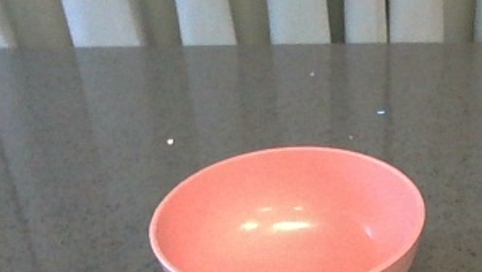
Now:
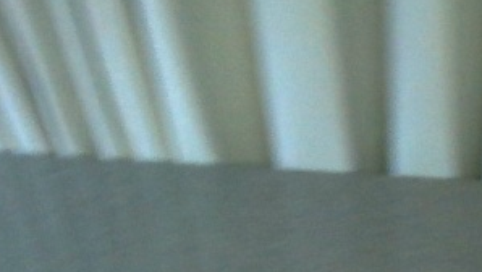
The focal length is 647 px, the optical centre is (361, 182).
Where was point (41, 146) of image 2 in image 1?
out of view
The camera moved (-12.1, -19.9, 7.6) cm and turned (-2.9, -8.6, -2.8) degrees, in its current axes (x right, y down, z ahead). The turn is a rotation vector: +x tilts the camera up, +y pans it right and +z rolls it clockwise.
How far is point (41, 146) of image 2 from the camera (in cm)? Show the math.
Same point in image 1: out of view, so can't triangulate
Estimated depth ~ 71.6 cm
